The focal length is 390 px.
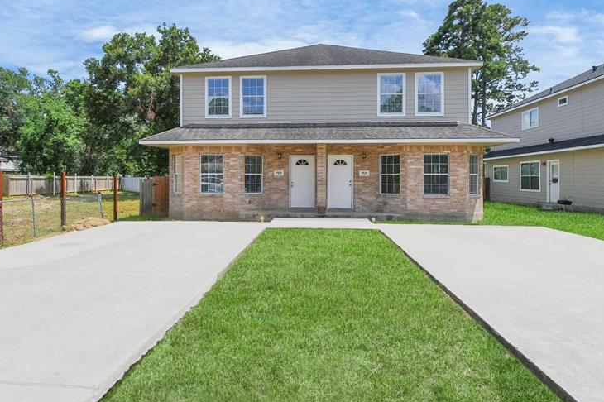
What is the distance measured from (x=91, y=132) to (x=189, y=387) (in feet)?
129

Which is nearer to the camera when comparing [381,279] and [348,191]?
[381,279]

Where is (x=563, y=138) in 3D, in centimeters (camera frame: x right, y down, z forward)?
(1338, -325, 2037)

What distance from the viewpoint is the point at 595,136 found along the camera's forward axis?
703 inches

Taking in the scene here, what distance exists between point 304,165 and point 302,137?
160cm

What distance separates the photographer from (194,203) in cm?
1482

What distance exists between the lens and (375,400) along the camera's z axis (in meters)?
2.93

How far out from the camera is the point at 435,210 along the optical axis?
571 inches

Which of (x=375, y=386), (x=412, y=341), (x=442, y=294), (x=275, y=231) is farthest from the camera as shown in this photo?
(x=275, y=231)

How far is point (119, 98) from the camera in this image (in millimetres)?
26380

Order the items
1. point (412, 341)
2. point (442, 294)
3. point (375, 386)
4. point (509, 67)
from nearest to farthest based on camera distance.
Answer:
1. point (375, 386)
2. point (412, 341)
3. point (442, 294)
4. point (509, 67)

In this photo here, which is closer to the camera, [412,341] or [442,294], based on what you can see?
[412,341]

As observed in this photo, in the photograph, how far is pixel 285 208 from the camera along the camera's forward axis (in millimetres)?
15067

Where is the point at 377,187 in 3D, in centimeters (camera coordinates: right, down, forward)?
(285, -54, 1492)

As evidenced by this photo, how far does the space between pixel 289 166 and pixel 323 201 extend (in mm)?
1970

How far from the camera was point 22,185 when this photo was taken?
2846cm

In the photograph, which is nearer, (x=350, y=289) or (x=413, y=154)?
(x=350, y=289)

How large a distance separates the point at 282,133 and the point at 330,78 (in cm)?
330

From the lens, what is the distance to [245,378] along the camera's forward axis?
10.4 ft

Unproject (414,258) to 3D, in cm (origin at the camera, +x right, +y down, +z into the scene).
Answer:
(212, 106, 753)

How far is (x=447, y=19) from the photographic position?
33.6 meters

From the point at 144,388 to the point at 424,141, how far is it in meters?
12.4

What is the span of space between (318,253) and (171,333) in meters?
4.27
